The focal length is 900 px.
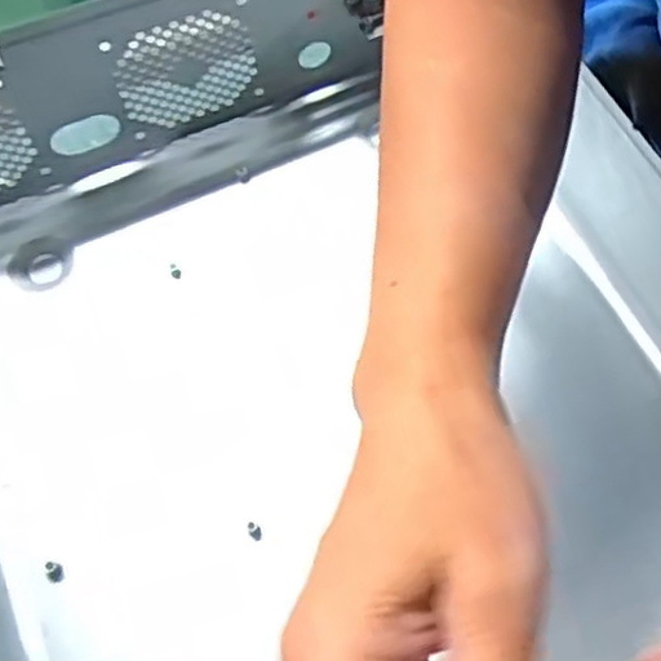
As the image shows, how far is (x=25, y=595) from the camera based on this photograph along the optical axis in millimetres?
410

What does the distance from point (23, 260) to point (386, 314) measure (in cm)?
29.8

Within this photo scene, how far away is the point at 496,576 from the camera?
7.86 inches

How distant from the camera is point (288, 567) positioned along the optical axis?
42.8 centimetres

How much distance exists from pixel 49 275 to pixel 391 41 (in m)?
0.262

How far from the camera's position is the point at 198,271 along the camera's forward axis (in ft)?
1.584

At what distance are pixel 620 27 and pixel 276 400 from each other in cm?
24.6

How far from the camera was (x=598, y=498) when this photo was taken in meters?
0.410

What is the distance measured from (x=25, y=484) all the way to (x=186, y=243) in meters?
0.141

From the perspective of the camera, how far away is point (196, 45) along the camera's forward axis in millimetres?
466

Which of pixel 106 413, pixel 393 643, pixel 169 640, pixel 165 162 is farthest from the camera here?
pixel 165 162

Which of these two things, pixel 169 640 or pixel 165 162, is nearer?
pixel 169 640

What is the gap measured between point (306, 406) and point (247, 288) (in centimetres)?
7.2

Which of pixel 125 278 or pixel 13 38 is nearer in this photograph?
pixel 13 38

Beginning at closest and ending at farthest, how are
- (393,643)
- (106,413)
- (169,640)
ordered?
(393,643) < (169,640) < (106,413)

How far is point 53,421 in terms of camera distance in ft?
1.491

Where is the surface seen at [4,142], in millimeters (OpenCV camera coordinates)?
(-167, -98, 471)

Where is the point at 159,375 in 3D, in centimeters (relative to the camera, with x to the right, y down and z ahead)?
(-8.5, 2.1, 46.9)

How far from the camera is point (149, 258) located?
1.599 feet

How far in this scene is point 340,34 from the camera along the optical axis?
1.653 ft

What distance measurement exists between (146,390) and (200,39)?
0.598ft

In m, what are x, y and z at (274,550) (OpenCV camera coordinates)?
(-0.024, 0.099, 0.431)

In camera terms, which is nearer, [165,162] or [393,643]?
[393,643]
